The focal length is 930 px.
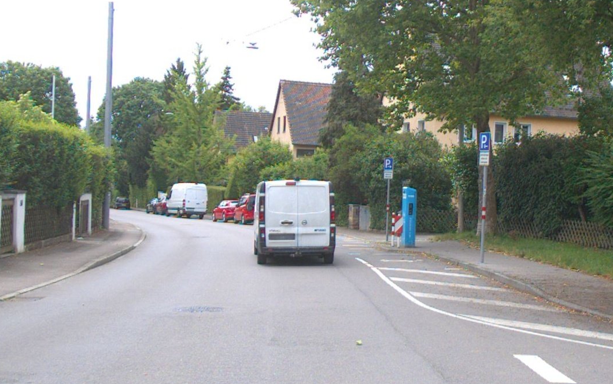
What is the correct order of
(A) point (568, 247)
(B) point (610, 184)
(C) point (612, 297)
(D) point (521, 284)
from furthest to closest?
(B) point (610, 184) > (A) point (568, 247) > (D) point (521, 284) > (C) point (612, 297)

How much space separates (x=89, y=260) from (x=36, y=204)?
2.70 meters

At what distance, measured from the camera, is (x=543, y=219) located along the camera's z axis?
3049cm

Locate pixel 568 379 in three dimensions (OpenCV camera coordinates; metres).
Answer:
(2.35, 1.60, 8.25)

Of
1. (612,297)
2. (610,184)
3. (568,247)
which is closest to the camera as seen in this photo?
(612,297)

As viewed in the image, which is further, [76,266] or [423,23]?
[423,23]

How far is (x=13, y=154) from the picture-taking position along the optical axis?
66.2ft

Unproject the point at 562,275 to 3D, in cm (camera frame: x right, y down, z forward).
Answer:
(515, 160, 1854)

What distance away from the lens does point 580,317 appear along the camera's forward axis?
1304 centimetres

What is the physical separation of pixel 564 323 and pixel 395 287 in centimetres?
493

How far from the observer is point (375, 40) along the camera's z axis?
94.3ft

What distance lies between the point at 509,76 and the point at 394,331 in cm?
2018

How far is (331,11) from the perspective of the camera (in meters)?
33.5

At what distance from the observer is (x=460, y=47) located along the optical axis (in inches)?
1143

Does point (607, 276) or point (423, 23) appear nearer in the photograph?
point (607, 276)

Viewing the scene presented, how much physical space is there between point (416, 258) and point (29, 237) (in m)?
9.97

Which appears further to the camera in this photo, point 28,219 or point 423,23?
point 423,23

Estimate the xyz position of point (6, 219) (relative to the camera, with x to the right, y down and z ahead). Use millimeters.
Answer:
(-6687, 586, 21370)

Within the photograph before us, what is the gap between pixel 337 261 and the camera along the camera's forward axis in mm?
23297

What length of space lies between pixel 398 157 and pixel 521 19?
2685 cm

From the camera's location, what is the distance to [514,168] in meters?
31.8

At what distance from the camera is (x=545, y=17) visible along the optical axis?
1410cm

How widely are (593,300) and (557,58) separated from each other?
4506 mm
